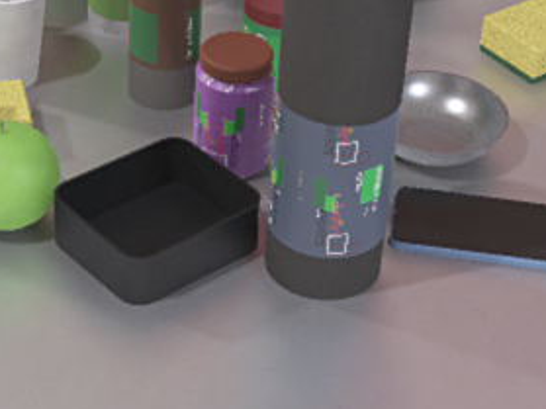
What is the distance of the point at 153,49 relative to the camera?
138.7 centimetres

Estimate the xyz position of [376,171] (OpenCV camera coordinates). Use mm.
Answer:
(73, -23, 1181)

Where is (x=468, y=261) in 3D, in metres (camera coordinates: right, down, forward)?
(0.149, 0.043, 1.286)

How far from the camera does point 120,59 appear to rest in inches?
58.31

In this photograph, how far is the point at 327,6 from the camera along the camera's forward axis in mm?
1099

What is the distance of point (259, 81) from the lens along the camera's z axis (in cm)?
130.1

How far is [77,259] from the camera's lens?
1.25m

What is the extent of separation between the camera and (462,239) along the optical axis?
1.29 m

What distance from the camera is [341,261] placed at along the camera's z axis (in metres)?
1.22

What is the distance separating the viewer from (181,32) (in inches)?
54.30

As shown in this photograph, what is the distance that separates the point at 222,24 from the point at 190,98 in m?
0.13

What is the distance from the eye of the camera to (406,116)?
142.6cm

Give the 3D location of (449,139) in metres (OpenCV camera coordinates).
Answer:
(0.147, -0.054, 1.406)
